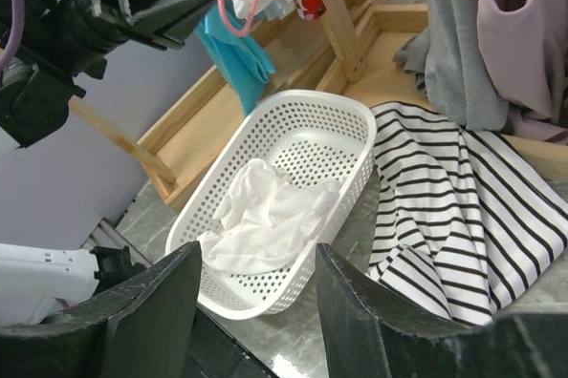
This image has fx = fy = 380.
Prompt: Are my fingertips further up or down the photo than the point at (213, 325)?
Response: up

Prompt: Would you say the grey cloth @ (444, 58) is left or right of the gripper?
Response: right

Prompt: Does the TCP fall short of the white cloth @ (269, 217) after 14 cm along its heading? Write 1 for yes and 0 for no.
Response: 1

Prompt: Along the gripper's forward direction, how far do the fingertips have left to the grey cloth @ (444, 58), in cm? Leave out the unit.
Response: 30.8

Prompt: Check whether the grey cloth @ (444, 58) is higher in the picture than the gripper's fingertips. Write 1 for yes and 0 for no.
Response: 1

